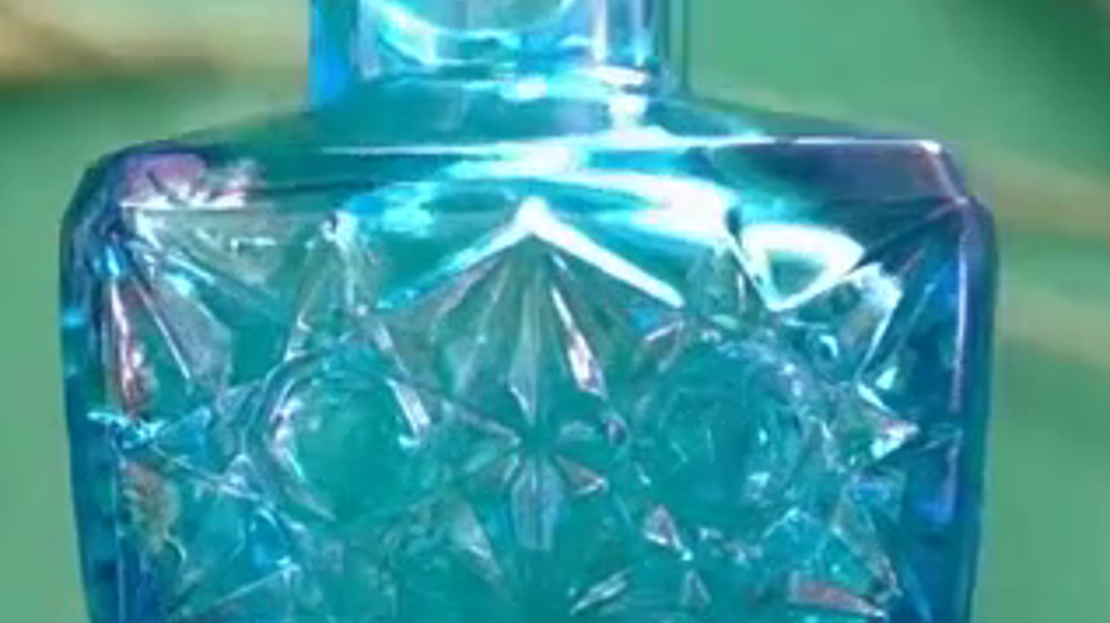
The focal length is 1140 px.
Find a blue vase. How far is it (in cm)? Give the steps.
Location: (523, 320)
Opposite edges: (75, 490), (978, 490)
Apparent size = 978 − 75 = 903 px
True size ≈ 6.2 cm
Depth = focal length × true size ÷ apparent size = 1140 × 6.2 ÷ 903 = 7.8 cm
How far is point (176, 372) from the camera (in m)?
0.074
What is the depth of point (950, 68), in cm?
19.3
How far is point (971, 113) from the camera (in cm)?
19.1
